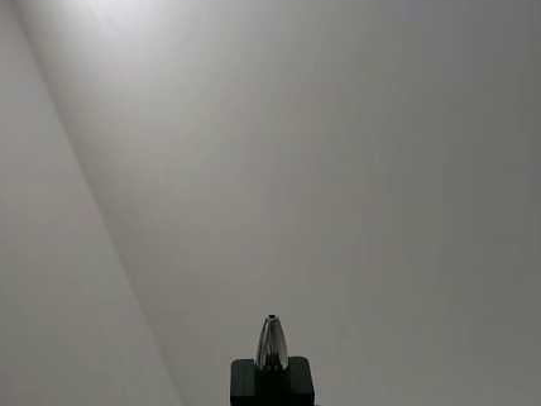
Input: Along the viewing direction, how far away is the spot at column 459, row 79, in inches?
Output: 16.6 in
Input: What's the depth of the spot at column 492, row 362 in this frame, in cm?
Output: 46.1 cm
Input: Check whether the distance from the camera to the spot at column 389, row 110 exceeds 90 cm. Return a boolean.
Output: False
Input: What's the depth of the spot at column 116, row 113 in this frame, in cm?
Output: 86.7 cm
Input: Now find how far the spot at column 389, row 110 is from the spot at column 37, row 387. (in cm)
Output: 74.3 cm
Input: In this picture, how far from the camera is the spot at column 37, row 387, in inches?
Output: 32.6 in
